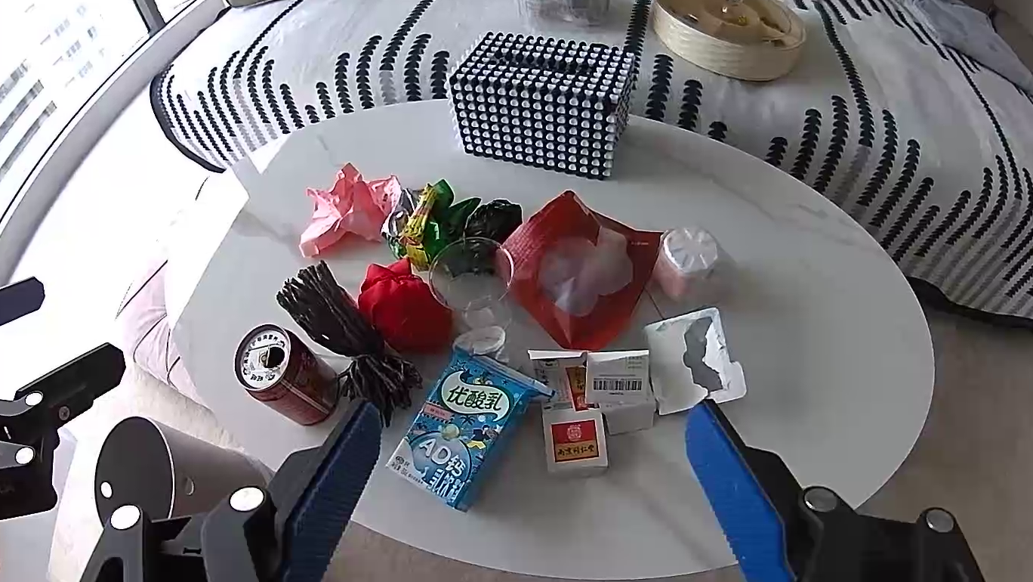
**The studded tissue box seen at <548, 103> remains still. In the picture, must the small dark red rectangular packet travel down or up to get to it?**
Up

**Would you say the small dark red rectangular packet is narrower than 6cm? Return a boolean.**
False

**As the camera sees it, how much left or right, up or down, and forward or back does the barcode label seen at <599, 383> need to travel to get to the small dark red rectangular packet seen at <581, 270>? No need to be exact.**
Left by 1cm; up by 9cm; forward by 5cm

